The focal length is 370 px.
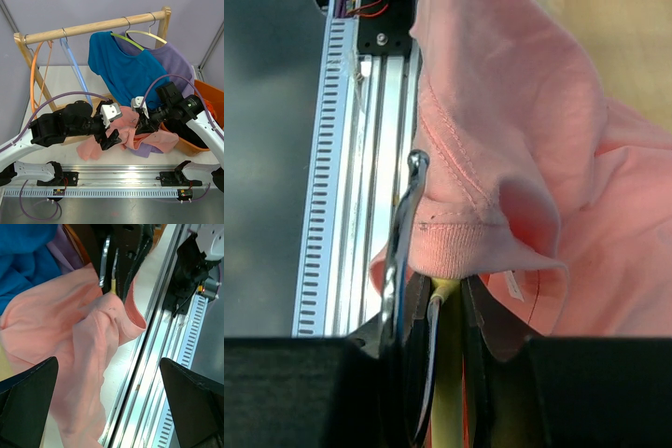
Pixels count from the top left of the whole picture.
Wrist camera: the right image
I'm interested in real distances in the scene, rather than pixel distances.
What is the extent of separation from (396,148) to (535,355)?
43.1cm

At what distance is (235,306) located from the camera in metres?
0.443

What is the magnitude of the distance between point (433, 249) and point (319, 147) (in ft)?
1.258

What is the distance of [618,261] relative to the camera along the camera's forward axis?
283mm

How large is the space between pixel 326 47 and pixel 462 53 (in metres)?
0.401

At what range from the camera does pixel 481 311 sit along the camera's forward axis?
0.312 feet

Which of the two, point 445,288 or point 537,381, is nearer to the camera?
point 537,381

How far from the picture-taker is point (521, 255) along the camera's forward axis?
15.6 centimetres

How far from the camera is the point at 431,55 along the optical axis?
0.487 feet

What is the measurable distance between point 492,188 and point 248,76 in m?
0.496

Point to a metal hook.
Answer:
(402, 234)

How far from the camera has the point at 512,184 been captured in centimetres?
14.1

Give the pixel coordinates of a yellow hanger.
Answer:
(445, 374)

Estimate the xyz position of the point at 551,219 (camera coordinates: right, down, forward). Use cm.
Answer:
(5.3, -0.3, 18.7)

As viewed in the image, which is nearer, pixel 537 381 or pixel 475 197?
pixel 537 381

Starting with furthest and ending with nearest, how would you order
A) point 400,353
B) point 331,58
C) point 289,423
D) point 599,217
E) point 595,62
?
point 331,58 > point 595,62 > point 599,217 > point 400,353 > point 289,423

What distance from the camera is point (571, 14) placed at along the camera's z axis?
0.435 m

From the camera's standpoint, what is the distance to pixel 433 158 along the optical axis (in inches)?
5.14

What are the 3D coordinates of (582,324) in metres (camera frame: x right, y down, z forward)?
(0.104, 0.078, 0.279)
